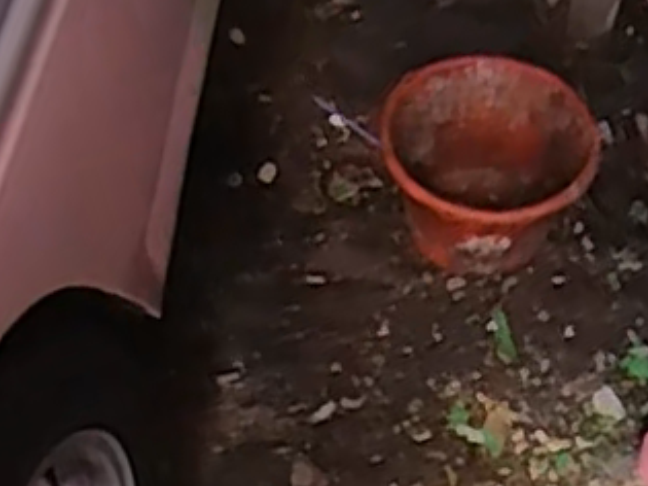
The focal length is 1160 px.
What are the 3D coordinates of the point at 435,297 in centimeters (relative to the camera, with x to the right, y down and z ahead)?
(14.5, 7.1, 151.8)

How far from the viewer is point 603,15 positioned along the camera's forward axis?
65.47 inches

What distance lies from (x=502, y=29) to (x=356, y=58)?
21.5cm

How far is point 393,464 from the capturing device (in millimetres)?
1421

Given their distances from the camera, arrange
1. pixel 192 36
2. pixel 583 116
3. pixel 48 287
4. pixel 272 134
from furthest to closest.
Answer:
pixel 272 134, pixel 583 116, pixel 192 36, pixel 48 287

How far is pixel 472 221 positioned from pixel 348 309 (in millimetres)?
212

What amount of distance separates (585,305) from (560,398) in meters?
0.139

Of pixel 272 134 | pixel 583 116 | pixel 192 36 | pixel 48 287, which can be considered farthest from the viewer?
pixel 272 134

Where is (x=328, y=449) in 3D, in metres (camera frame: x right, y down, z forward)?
(0.005, 0.255, 1.439)

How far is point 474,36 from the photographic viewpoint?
1.676 metres

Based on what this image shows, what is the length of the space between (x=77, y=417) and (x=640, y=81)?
987mm

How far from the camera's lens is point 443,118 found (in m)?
1.559

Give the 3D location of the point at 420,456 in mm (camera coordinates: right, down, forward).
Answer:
(118, 260, 1423)

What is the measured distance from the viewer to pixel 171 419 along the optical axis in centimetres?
148.2

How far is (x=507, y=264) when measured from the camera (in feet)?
5.016

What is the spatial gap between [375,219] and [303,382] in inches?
9.82

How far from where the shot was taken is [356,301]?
1.528 m

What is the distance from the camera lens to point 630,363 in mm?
1467

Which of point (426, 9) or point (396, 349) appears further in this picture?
point (426, 9)

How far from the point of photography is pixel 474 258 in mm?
1457

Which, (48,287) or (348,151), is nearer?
(48,287)

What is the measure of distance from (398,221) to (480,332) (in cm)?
18.8
